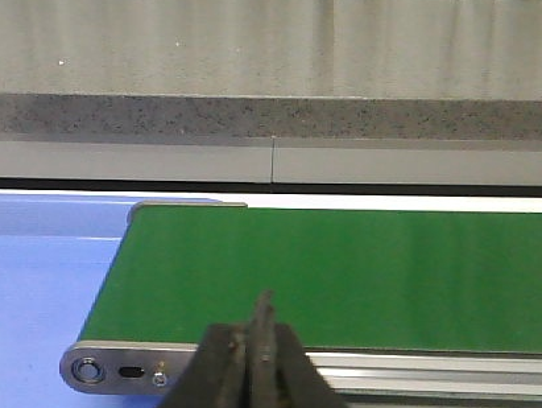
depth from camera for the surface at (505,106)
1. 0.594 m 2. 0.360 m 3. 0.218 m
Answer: 1
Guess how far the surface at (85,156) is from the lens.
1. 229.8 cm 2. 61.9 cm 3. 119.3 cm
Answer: 2
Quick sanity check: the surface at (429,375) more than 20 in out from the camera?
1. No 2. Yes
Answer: 1
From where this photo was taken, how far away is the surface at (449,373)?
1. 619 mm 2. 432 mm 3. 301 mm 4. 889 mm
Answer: 3
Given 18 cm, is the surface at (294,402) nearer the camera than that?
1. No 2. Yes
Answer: 2
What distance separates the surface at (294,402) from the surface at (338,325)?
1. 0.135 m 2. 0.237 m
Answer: 2
